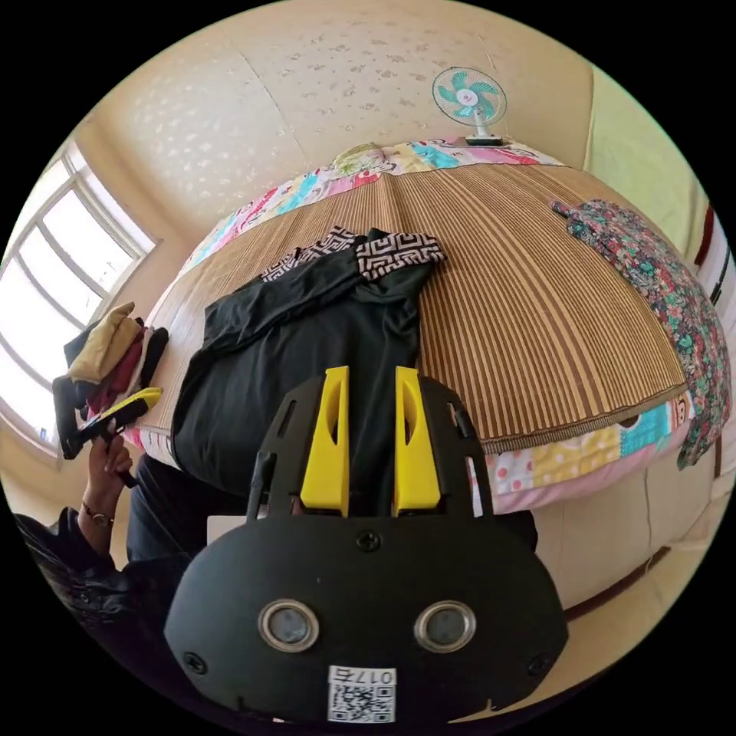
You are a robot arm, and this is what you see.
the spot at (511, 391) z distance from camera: 178mm
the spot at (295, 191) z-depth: 821mm
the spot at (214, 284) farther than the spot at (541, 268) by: 326mm
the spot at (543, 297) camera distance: 205mm
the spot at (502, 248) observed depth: 263mm
